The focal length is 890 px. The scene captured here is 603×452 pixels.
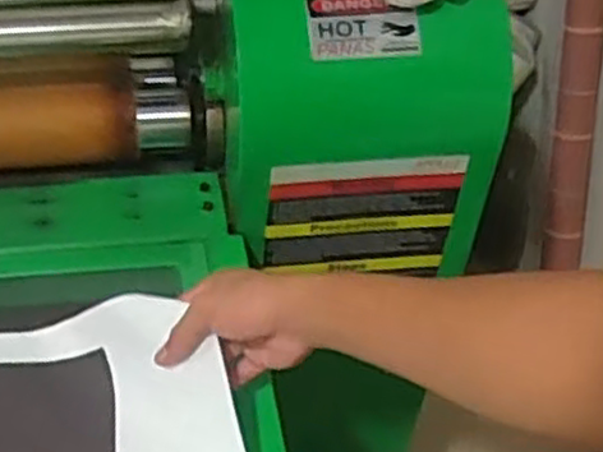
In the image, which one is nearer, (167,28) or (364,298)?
(364,298)

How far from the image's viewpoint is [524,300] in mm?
543

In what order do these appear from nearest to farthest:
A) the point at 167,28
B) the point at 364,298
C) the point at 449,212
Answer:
1. the point at 364,298
2. the point at 167,28
3. the point at 449,212

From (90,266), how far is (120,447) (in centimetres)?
22.6

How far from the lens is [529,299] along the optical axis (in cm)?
54.1

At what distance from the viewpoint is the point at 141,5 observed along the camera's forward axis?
2.990ft

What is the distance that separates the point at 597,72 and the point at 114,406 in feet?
3.906

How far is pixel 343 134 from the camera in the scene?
0.960 meters

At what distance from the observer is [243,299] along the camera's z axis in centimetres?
67.2

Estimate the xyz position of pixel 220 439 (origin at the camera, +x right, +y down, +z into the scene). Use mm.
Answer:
(-64, 167, 701)

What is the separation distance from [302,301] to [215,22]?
0.420 metres

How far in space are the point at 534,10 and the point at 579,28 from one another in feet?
0.840

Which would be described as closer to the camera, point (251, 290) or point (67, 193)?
point (251, 290)

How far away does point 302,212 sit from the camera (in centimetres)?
94.3

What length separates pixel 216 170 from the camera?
98.6 centimetres

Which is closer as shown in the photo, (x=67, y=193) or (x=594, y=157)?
(x=67, y=193)

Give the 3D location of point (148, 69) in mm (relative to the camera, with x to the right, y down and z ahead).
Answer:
(-206, -213, 1184)

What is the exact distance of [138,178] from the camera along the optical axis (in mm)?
983

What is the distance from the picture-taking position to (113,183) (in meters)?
0.977

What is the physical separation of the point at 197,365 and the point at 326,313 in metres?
0.146

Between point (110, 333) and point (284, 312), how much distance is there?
194 mm

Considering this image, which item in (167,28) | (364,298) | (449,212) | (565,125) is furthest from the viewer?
(565,125)

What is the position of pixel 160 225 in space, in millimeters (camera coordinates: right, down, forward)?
(-149, 0, 933)
